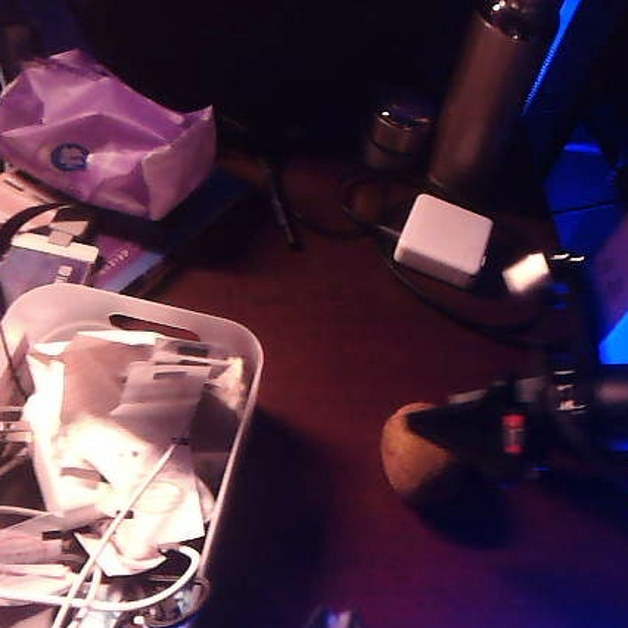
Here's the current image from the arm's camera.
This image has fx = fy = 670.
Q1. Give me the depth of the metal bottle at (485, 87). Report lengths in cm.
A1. 59.4 cm

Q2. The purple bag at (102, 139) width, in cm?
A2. 9.4 cm

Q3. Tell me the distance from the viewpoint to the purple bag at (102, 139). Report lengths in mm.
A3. 507 mm

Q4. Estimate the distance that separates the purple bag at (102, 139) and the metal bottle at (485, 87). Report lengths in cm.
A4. 32.1 cm

